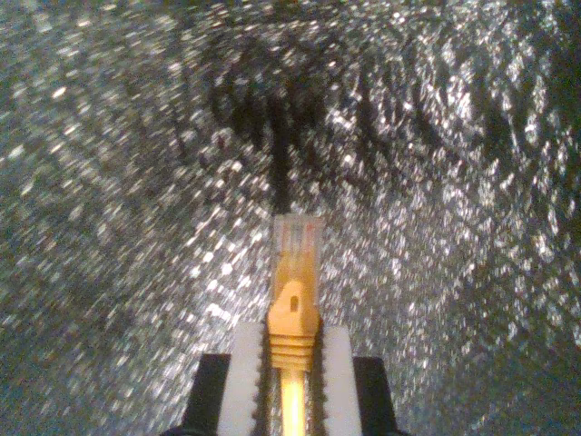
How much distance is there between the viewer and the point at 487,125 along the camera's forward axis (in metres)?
0.191

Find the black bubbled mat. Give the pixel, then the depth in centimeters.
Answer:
(110, 228), 19.7 centimeters

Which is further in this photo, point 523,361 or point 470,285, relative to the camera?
point 523,361

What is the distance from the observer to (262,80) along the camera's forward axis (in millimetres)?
176

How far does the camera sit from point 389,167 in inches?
7.69

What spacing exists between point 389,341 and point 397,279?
0.106 feet

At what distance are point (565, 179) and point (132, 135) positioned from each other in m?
0.154

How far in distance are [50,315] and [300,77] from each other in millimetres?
130

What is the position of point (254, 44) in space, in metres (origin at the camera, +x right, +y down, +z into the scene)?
(-0.013, -0.053, 0.170)

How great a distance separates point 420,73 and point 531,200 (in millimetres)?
69

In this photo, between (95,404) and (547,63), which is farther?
(95,404)

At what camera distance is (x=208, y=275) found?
0.210 m

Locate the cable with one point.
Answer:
(292, 301)

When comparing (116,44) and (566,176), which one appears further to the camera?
(566,176)

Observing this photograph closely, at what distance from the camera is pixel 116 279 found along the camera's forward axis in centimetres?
20.7

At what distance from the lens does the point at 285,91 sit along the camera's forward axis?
0.178 meters

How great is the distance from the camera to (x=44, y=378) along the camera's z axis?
22.4cm

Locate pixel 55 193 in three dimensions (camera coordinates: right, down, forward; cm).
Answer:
(-8.2, -0.8, 18.8)

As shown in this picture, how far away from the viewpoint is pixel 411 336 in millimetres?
235
